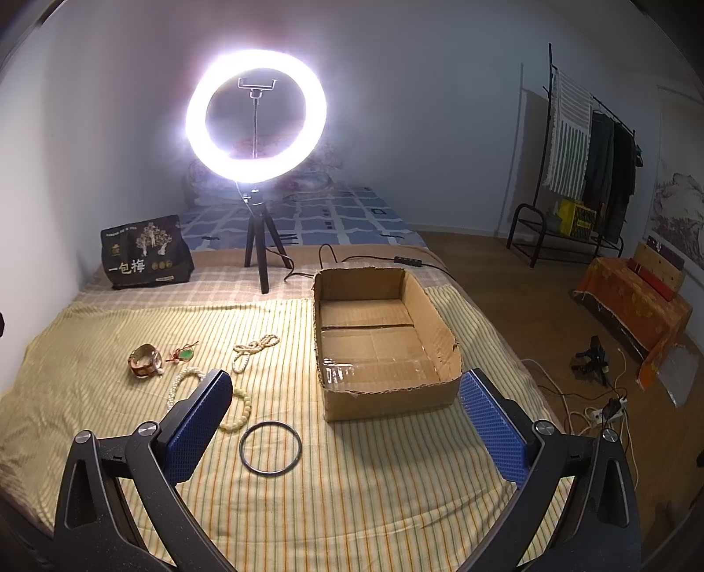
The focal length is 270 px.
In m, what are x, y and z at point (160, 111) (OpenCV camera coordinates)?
(-0.767, -0.750, 0.731)

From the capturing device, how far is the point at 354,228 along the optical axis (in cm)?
90.8

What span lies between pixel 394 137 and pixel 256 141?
140.8 centimetres

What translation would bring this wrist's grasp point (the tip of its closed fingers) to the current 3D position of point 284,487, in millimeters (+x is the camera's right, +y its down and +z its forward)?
(-63, 160, 86)

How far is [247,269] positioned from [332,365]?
346 mm

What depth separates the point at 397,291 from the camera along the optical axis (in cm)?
49.7

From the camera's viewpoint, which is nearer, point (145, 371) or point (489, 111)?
point (145, 371)

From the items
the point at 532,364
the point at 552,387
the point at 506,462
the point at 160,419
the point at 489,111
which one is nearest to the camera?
the point at 506,462

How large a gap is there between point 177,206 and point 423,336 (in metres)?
1.215

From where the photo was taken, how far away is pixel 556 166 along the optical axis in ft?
4.169

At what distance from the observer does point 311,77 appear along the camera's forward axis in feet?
1.191

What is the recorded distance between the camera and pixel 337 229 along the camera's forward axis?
35.15 inches

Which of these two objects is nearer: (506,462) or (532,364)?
(506,462)

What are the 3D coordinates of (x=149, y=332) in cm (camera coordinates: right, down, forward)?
(-34.6, 7.1, 38.1)

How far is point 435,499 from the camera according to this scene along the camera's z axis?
0.675ft

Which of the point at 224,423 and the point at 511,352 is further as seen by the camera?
the point at 511,352

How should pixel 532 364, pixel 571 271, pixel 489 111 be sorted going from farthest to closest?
pixel 571 271 > pixel 489 111 > pixel 532 364

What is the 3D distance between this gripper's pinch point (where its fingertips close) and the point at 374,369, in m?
0.238

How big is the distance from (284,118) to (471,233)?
1.907m

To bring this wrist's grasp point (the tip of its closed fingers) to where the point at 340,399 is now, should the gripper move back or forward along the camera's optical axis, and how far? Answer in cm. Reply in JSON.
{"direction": "forward", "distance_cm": 13.1}

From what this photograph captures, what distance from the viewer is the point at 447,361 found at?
33.4cm

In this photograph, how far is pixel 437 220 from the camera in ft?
6.157

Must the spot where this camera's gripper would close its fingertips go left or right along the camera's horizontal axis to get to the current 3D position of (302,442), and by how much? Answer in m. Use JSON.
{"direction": "left", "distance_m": 0.050}

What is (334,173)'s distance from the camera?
3.872 ft

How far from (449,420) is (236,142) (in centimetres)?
55.7

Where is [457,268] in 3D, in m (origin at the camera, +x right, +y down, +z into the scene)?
(0.620, -0.132, 1.423)

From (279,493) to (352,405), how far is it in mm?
124
